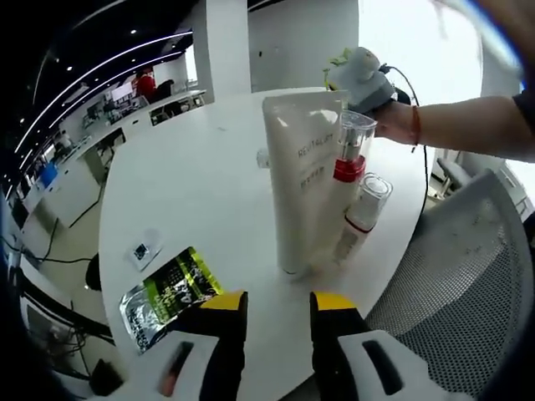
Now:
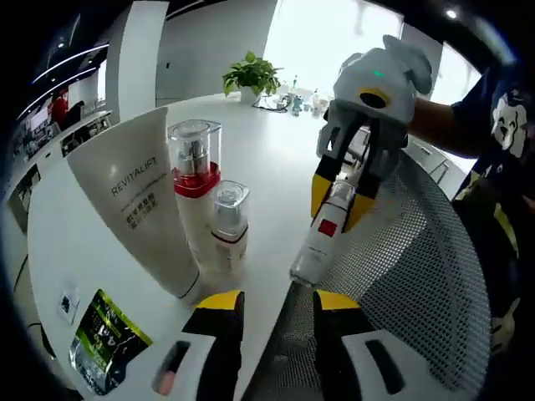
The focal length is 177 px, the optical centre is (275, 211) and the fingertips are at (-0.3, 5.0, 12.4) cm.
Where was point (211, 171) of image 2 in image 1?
[360, 161]
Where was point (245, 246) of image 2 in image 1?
[365, 240]
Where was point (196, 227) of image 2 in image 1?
[333, 210]
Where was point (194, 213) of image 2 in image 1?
[338, 196]
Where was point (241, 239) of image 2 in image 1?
[370, 231]
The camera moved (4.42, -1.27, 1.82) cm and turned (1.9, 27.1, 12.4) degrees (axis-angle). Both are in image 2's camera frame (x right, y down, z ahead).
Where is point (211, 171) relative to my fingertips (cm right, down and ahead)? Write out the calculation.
In image 1: (360, 161)
Lens distortion: too large to triangulate
Depth by eye ≈ 13.2 cm
Right of the camera ≈ -5.2 cm
Down from the camera ≈ -3.2 cm
Offset = (right, down, depth) - fingertips = (-5.2, -3.2, 13.2) - (-0.3, 5.0, 12.4) = (-4.9, -8.2, 0.8) cm
Between the fingers? no
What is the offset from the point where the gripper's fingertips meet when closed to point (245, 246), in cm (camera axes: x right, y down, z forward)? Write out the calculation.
In image 1: (365, 240)
Lens distortion: too large to triangulate
Depth by eye ≈ 17.4 cm
Right of the camera ≈ -3.1 cm
Down from the camera ≈ 3.6 cm
Offset = (right, down, depth) - fingertips = (-3.1, 3.6, 17.4) - (-0.3, 5.0, 12.4) = (-2.8, -1.4, 5.0) cm
Between the fingers? no
